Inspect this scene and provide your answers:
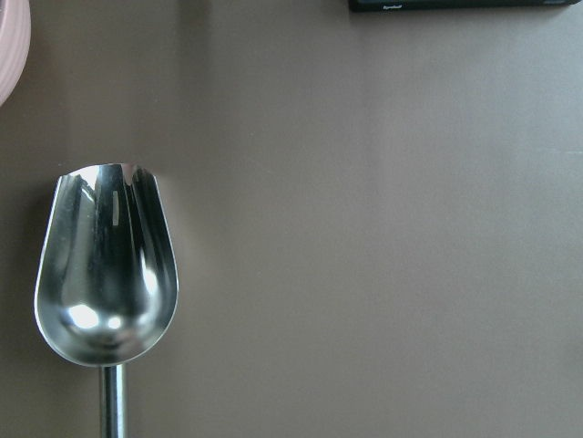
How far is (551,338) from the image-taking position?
1.255 ft

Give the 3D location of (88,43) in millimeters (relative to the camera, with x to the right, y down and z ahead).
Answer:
(-159, -136, 329)

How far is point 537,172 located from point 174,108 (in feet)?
1.052

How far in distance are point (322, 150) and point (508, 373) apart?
0.261 metres

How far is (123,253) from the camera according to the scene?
316 millimetres

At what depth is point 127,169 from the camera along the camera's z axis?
1.057ft

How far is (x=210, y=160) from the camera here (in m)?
0.342

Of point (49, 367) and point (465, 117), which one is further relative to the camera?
point (465, 117)

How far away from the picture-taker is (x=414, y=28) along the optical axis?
360 millimetres

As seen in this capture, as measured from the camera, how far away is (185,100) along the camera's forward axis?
0.339 m

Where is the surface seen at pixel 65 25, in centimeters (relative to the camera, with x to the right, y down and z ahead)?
(-17.7, -15.0, 32.6)

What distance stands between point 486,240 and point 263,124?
220 mm

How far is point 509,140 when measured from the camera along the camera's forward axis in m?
0.373

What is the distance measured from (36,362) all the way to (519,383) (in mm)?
411

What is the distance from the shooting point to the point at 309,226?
35.3 centimetres

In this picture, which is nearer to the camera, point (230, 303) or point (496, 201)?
point (230, 303)

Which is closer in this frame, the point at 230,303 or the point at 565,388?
the point at 230,303

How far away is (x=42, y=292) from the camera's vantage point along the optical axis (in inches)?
11.54

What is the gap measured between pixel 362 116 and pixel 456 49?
4.07 inches

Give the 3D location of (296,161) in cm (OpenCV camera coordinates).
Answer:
(0.3, -4.7, 35.0)

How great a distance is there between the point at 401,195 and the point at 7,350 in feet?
1.116
